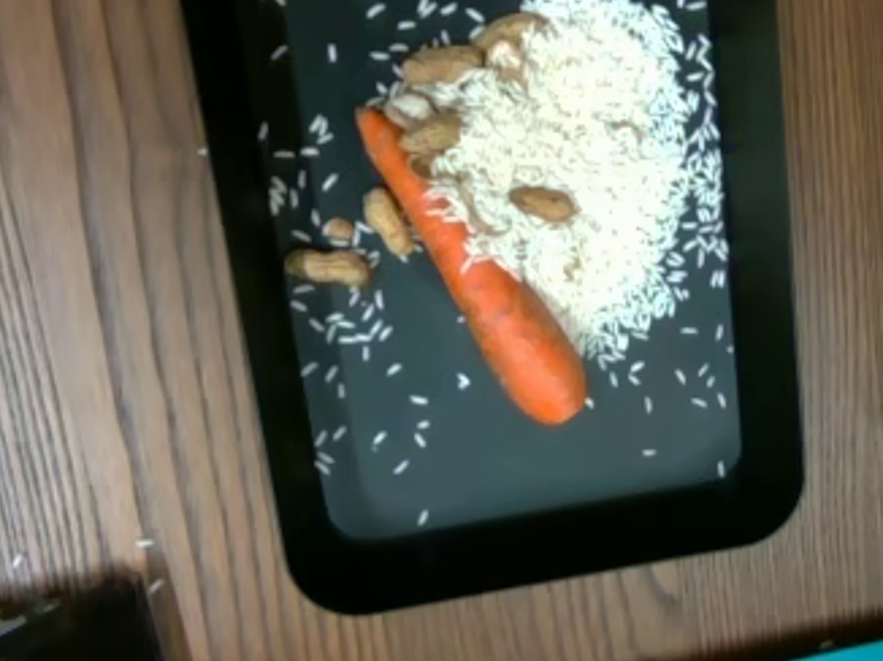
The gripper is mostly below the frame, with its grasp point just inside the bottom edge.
- For the next grasp on the carrot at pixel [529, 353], shift left or shift right?
- For the carrot, it's left.
- What's the approach distance from the fingertips to the carrot?
- It's 205 mm.
- What advance is still needed to bring the fingertips level with the black tray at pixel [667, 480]?
- 221 mm or so.
